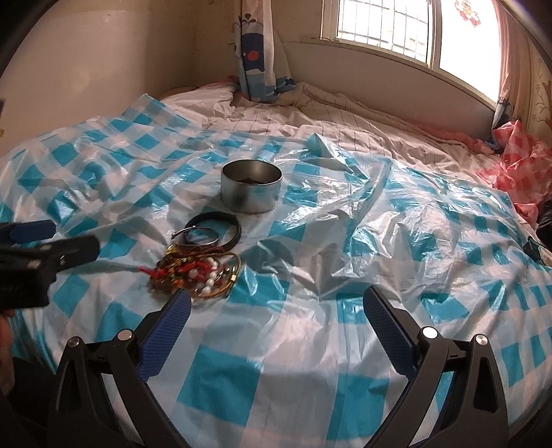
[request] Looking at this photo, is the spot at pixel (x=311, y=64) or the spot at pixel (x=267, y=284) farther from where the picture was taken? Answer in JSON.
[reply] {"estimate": "spot at pixel (x=311, y=64)"}
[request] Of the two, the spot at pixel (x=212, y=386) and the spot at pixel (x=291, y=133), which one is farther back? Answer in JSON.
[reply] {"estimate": "spot at pixel (x=291, y=133)"}
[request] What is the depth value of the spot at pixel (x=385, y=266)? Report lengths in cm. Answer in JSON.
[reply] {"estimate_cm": 24.1}
